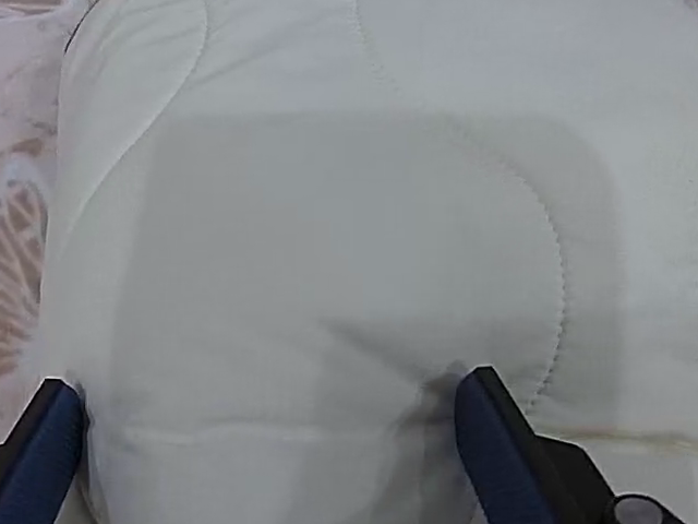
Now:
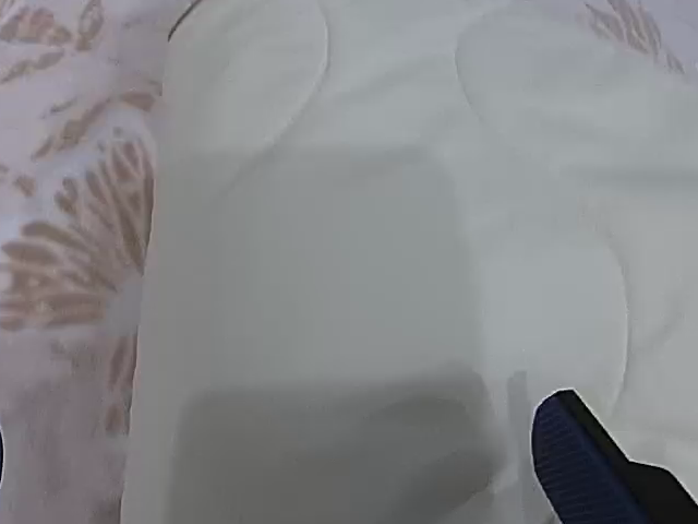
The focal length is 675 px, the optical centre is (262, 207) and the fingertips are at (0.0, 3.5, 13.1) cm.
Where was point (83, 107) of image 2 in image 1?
out of view
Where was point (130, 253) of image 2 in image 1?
[35, 298]
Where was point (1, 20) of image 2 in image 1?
out of view
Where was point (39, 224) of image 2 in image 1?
out of view
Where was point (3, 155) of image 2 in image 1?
out of view
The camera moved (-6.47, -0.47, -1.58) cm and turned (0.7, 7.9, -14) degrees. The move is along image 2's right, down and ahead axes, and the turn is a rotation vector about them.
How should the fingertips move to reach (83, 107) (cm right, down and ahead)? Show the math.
Match in image 1: out of view, so can't triangulate
Depth by eye: about 22.8 cm
Right of the camera: about -6.3 cm
Down from the camera: about -3.5 cm
From the fingertips = (right, down, depth) - fingertips = (-6.3, -3.5, 22.8) - (0.0, 3.5, 13.1) = (-6.3, -7.0, 9.7) cm
Between the fingers? no
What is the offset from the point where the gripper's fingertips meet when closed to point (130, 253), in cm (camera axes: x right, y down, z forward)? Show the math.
Match in image 1: (35, 298)
Lens distortion: small
Without the rotation = (35, 298) rotated by (-0.7, -7.9, 14) degrees = (-92, 239)
Parallax in x = -92 - 130 = -222 px
Pixels from centre = -92 - 262 = -354 px
Depth = (focal length * move right - pixels from centre * move ahead) / parallax = (675 * (-6.47) - (-354) * (-1.58)) / (-222) = (-4367.25 - 559.32) / (-222) = -4926.57 / (-222) = 22.2 cm
Right of the camera = (x - centre x) * depth / focal length = (130 - 262) * 22.2 / 675 = -4.3 cm
Down from the camera = (y - centre y) * depth / focal length = (253 - 207) * 22.2 / 675 = 1.5 cm
From the fingertips = (right, down, depth) - fingertips = (-4.3, 1.5, 22.2) - (0.0, 3.5, 13.1) = (-4.3, -2.0, 9.1) cm
Between the fingers? no
